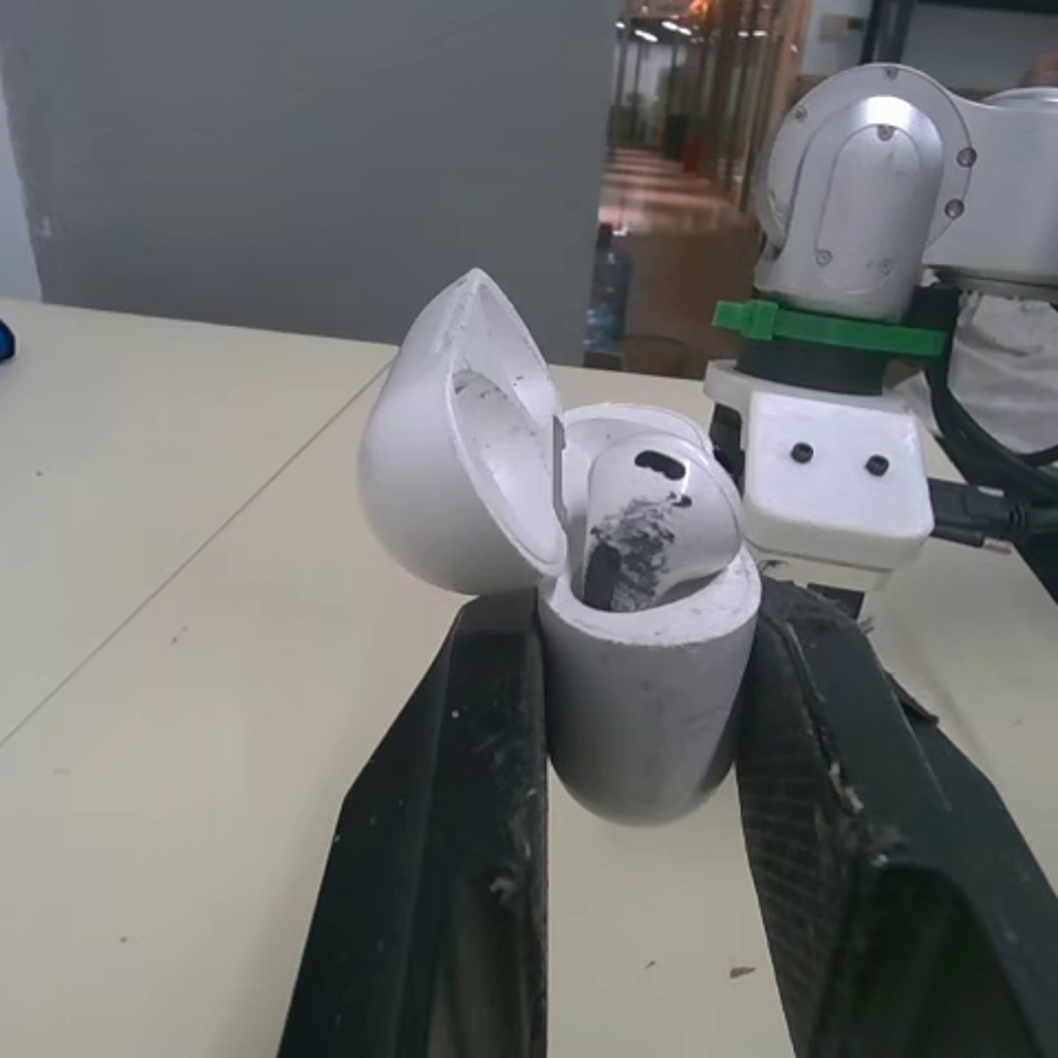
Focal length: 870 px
In image pixel coordinates, with x growing rightward, does the earbud at (664, 508) have a smaller x value than the lid at (463, 439)? Answer in JSON.
Answer:
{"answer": "no"}
Which sits closer to the frame's right border: the earbud at (664, 508) or the lid at (463, 439)? Answer in JSON.
Answer:
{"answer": "the earbud"}
